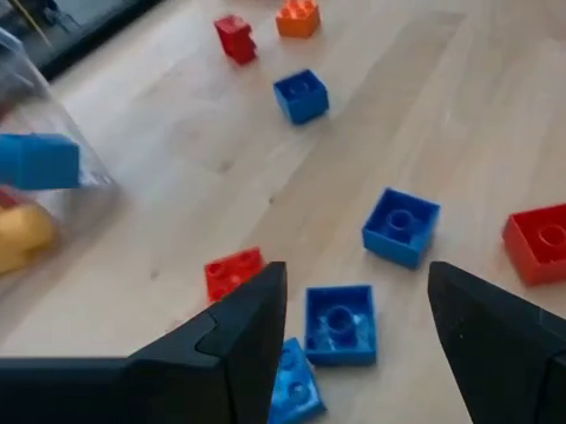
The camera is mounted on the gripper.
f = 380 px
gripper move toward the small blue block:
0.0 centimeters to the left; 5.4 centimeters down; 5.5 centimeters forward
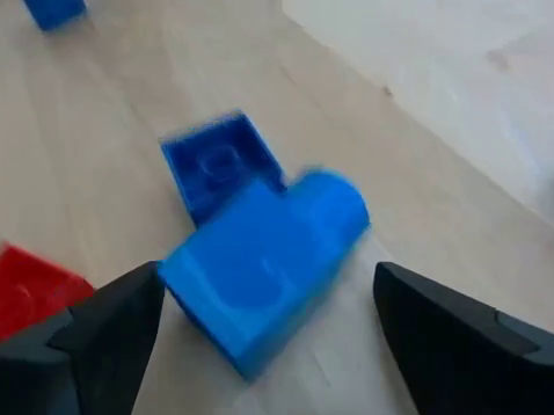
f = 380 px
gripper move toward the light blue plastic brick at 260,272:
0.4 centimeters to the left; 1.0 centimeters up; 1.6 centimeters back
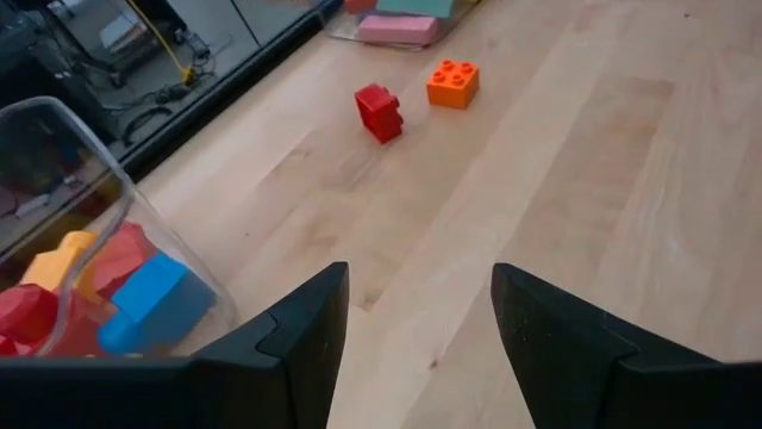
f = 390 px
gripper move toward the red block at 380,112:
1.4 centimeters to the left; 3.2 centimeters up; 19.4 centimeters forward
